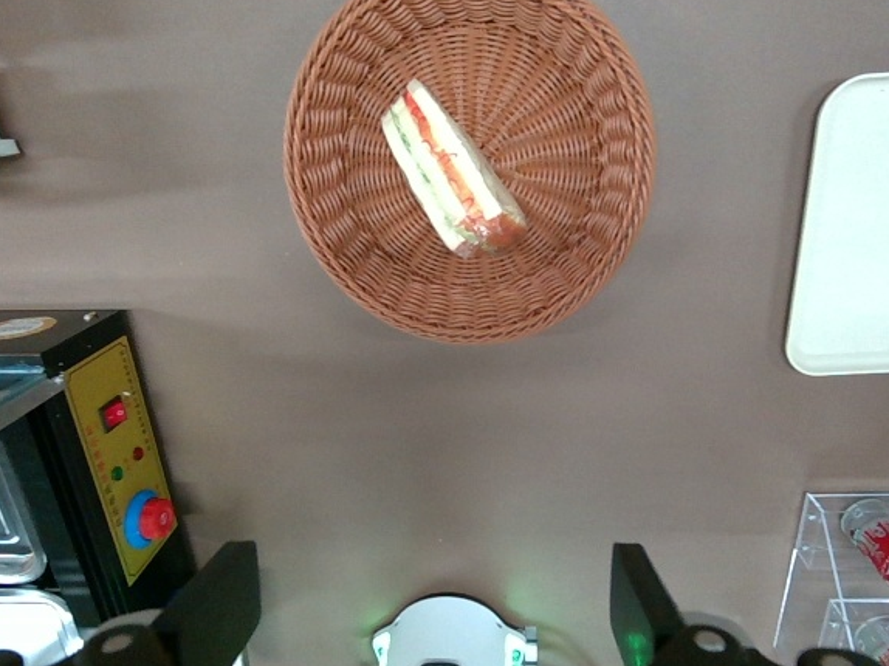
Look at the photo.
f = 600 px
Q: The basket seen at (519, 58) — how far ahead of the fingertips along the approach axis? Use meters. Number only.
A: 0.358
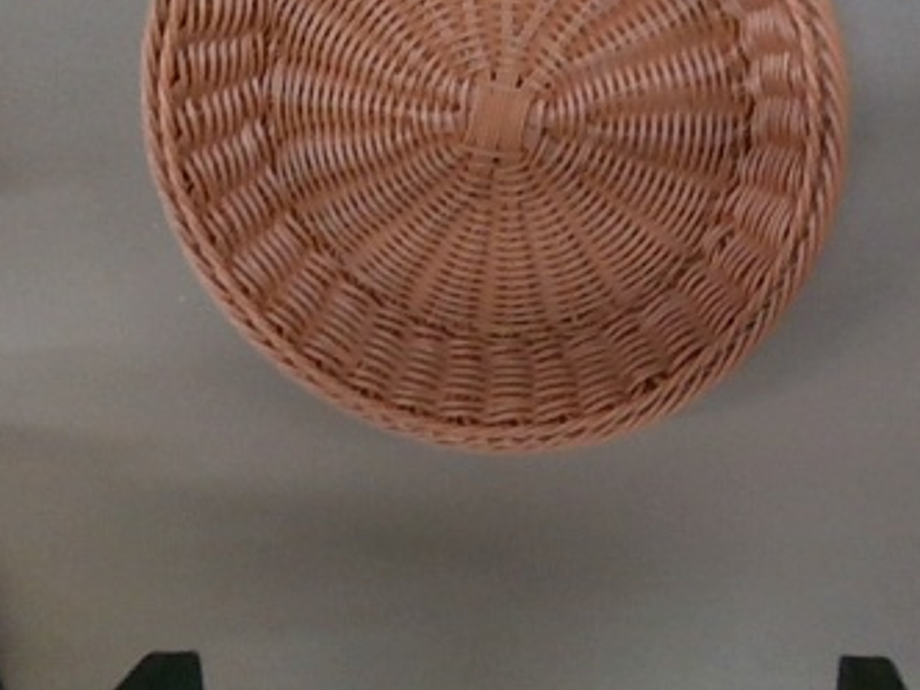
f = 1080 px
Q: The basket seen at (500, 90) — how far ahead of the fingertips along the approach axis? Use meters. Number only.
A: 0.338
